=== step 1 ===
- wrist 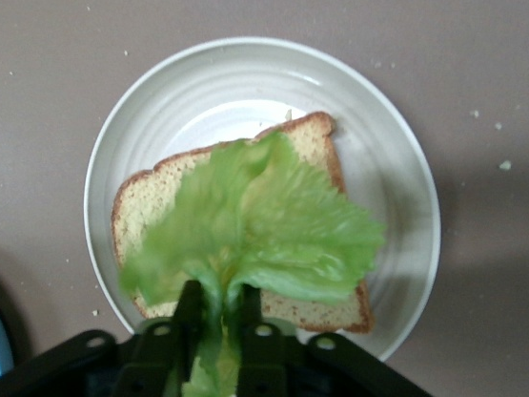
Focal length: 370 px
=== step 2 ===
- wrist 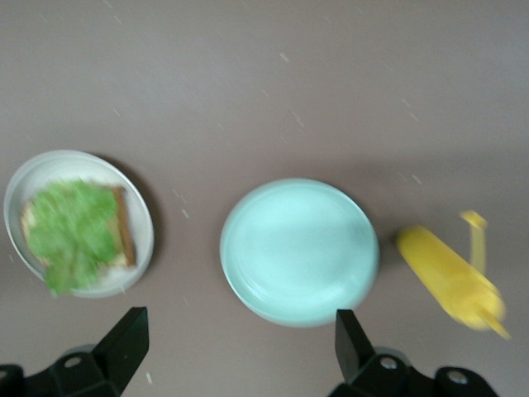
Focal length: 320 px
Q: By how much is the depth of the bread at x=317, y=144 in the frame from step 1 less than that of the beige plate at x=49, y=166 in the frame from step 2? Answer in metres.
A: 0.222 metres
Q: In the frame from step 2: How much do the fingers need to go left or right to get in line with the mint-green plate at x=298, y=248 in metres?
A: right 0.055 metres
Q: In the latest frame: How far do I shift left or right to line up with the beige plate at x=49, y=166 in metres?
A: left 0.269 metres
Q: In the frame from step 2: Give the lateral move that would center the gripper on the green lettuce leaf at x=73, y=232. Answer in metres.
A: left 0.242 metres
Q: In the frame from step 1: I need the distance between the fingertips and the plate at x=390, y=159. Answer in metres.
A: 0.106 metres
